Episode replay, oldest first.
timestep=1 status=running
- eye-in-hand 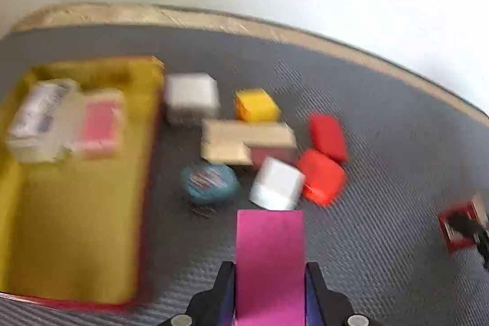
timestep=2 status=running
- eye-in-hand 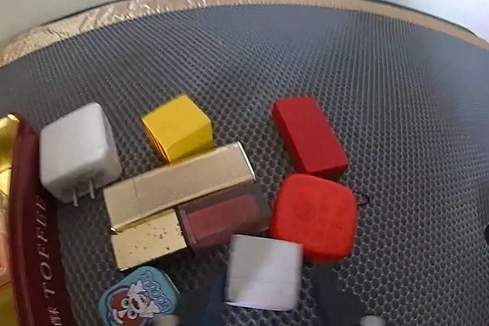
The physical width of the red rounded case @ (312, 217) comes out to 0.045 m.
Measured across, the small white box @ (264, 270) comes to 0.031 m.
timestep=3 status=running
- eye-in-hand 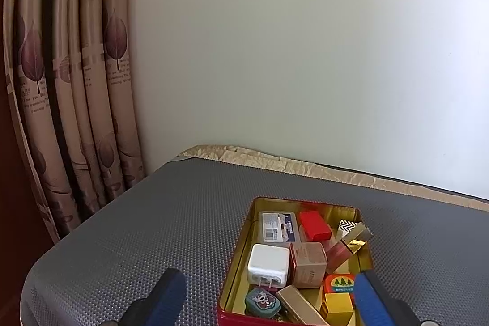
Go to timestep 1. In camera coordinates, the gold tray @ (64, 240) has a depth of 0.175 m.
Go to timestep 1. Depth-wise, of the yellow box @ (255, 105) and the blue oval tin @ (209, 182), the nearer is the blue oval tin.
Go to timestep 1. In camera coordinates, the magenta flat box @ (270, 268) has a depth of 0.113 m.
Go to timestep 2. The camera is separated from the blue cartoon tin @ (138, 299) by 0.110 m.
